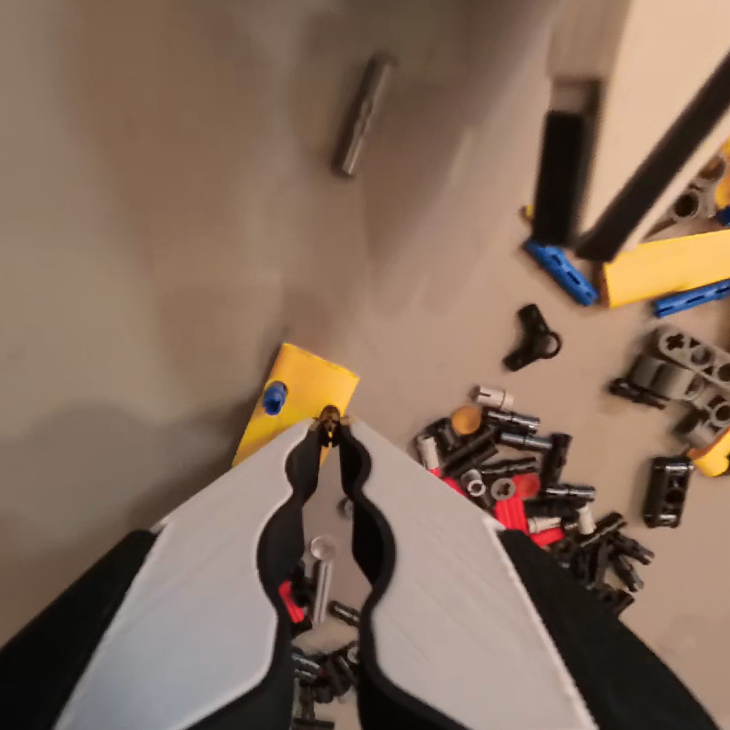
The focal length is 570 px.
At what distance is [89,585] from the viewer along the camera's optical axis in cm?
7.8

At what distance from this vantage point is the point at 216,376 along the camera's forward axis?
165mm

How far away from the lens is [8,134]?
0.151 meters

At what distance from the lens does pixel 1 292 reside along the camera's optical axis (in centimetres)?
15.8

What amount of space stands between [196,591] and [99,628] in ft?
0.046

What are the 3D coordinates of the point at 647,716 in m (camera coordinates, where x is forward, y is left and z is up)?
(0.062, -0.033, -0.042)

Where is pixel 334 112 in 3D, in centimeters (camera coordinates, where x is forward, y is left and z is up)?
(15.4, 0.9, 5.8)

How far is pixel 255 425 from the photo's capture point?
16.1cm

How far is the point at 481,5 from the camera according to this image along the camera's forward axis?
152mm

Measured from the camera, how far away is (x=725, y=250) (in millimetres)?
155

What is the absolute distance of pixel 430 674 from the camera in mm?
66

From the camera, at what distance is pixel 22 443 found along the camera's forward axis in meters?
0.166

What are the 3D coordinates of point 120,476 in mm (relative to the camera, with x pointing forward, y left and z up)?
(169, 77, -36)
